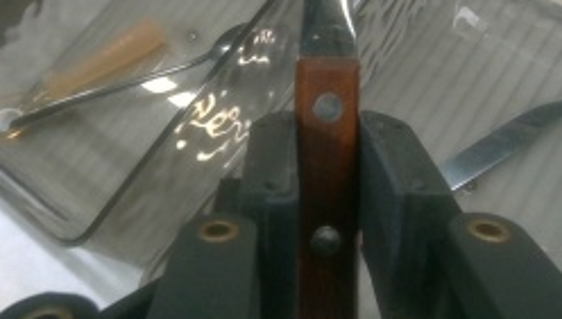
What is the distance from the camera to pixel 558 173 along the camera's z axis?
247 mm

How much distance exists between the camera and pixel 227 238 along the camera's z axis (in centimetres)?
6.7

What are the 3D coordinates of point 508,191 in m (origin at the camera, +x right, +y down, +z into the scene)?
(0.114, 0.016, 0.248)

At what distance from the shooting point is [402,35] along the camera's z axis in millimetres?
283

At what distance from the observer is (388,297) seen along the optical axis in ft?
0.24

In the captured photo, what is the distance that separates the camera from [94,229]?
0.645ft

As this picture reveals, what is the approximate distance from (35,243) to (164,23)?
154mm

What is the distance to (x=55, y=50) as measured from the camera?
31.8cm

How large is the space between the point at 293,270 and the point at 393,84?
0.727ft

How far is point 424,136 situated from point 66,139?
0.688ft

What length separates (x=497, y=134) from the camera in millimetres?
257

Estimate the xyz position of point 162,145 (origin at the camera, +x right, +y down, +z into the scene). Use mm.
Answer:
(-50, -6, 206)

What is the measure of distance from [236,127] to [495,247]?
0.653ft

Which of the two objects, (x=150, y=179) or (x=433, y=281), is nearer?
(x=433, y=281)

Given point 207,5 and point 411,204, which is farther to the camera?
point 207,5

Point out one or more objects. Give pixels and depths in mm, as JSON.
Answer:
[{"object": "wood-handled fork", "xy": [325, 143], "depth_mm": 86}, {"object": "knife", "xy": [513, 143], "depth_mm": 254}]

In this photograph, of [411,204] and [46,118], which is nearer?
[411,204]

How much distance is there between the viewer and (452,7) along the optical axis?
0.29 m
